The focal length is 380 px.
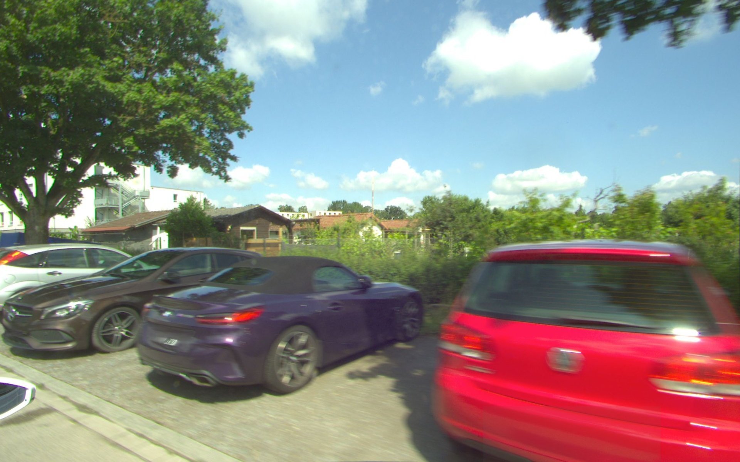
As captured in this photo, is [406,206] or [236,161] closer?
[236,161]

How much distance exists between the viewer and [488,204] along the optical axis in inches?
1523

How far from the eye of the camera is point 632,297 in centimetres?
278

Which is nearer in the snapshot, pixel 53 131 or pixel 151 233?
pixel 53 131

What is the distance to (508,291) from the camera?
11.1 feet

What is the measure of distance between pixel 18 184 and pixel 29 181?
48.9 inches

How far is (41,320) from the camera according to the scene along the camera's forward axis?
4868 millimetres

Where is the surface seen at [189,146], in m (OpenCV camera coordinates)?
(-4.64, -2.25, 9.70)

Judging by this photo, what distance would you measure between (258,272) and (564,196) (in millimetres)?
9107

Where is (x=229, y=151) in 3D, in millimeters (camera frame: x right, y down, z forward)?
(-4547, -2662, 12162)

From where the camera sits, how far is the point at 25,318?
487 centimetres

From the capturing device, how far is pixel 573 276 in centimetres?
221

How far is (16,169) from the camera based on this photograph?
888 centimetres

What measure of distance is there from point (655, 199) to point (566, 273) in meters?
9.07

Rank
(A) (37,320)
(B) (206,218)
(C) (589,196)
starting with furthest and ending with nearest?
(B) (206,218) > (C) (589,196) > (A) (37,320)

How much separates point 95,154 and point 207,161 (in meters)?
2.81

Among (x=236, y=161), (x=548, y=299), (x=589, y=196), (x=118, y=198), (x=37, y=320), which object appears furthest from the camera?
(x=118, y=198)

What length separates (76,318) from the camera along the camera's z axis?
16.2 ft

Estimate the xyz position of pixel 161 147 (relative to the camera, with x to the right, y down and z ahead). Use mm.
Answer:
(-6392, -2664, 11563)

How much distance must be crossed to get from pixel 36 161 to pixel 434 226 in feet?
42.2

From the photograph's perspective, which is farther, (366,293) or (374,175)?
(374,175)

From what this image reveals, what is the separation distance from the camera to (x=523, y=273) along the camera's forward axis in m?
2.25

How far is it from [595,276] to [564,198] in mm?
9425
